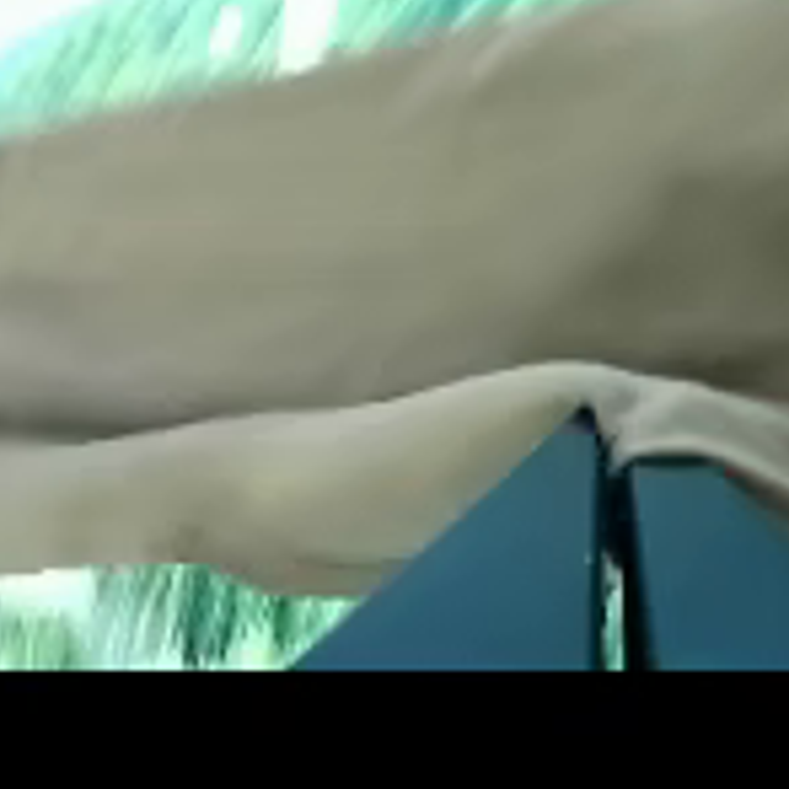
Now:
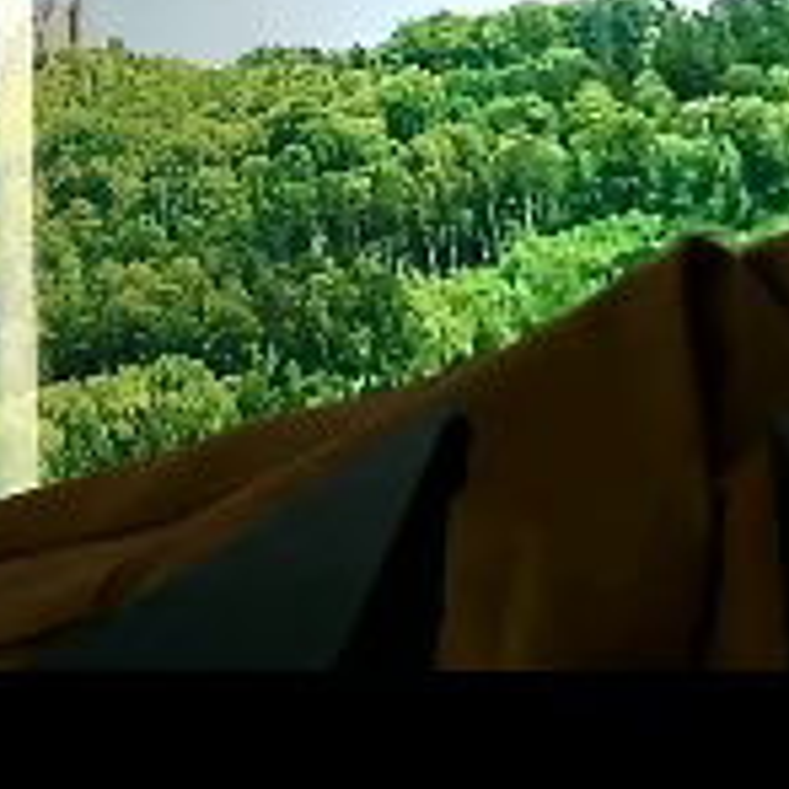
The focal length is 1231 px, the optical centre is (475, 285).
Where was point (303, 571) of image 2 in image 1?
on the gripper
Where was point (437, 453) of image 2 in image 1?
on the gripper
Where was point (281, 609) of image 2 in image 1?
on the gripper
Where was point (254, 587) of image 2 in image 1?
on the gripper
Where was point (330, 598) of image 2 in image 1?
on the gripper
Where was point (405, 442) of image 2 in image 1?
on the gripper
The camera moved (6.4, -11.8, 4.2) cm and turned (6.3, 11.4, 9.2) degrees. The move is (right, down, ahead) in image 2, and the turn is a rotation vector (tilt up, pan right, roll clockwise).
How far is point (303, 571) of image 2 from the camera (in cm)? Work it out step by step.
In image 1: it moves with the camera, so can't triangulate
Estimated depth ≈ 11.4 cm
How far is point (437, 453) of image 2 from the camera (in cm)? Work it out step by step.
In image 1: it moves with the camera, so can't triangulate
Estimated depth ≈ 14.6 cm
